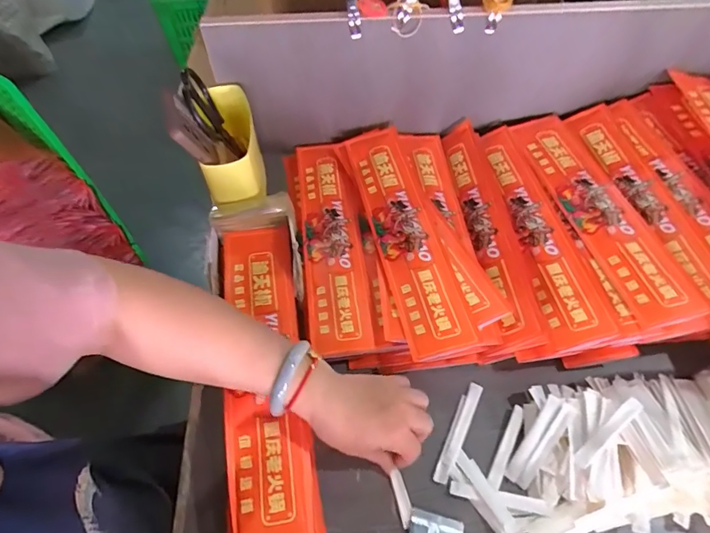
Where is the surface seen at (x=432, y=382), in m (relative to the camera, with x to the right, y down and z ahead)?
(0.085, 0.127, 0.482)

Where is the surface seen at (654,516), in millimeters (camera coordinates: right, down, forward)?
(265, 222, 391)

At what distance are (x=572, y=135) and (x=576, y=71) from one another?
83 mm

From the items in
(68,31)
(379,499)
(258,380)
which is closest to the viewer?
(258,380)

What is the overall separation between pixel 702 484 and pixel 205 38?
2.366ft

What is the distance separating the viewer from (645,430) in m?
0.41

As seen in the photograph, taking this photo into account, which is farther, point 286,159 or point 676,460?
point 286,159

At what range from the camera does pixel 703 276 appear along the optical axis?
0.46m

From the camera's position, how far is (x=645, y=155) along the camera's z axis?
0.56 metres

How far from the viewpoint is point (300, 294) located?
0.51m

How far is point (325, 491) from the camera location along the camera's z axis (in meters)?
0.42

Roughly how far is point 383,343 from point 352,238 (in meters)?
0.15

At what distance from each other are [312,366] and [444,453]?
16.9 cm

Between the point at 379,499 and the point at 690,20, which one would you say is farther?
the point at 690,20

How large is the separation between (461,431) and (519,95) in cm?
45.0

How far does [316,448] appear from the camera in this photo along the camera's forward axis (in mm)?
433

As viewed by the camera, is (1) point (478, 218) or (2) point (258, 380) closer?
(2) point (258, 380)

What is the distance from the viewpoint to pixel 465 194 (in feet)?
1.91

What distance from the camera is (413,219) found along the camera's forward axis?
53.8 centimetres

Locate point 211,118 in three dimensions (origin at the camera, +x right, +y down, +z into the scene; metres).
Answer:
(-0.185, -0.191, 0.570)

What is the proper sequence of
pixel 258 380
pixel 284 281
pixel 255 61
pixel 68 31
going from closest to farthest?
pixel 258 380 < pixel 284 281 < pixel 255 61 < pixel 68 31

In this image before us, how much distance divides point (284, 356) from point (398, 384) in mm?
119

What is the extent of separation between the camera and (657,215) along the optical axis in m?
0.51
